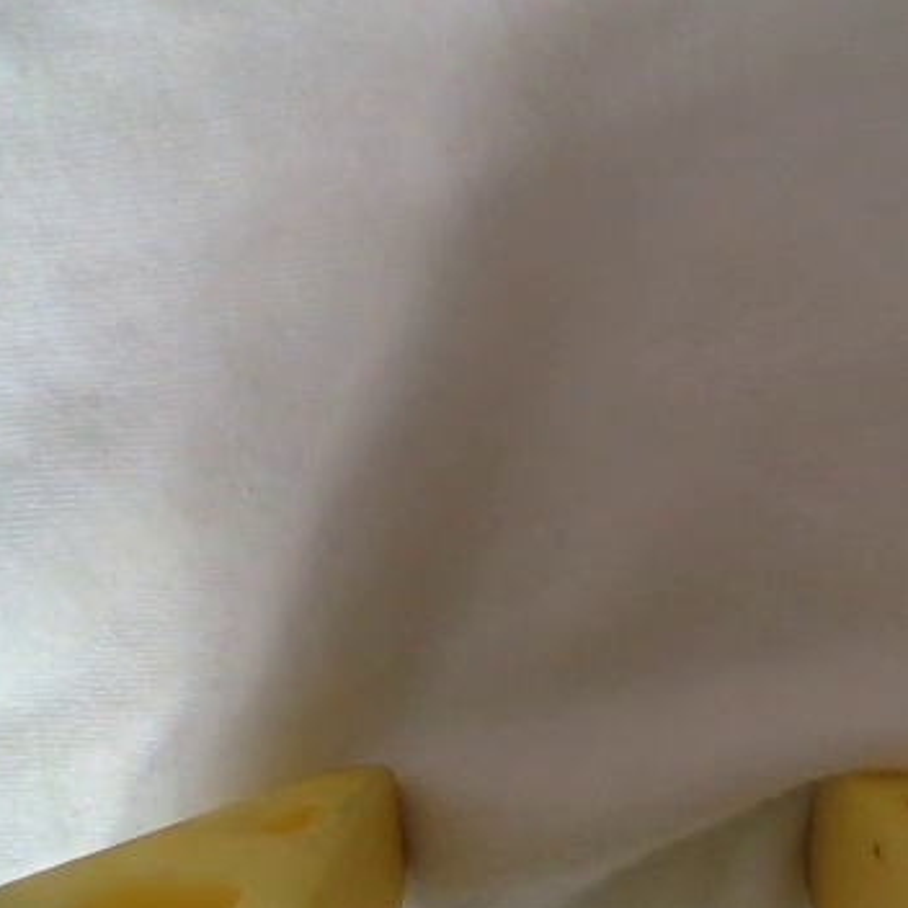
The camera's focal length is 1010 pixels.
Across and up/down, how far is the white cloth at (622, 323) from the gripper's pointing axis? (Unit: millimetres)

You'd move 1 millimetre right and 43 millimetres up.

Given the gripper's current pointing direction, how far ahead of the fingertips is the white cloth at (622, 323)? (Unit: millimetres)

About 13 millimetres, forward only.

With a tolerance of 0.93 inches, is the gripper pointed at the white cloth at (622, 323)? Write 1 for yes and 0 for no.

0

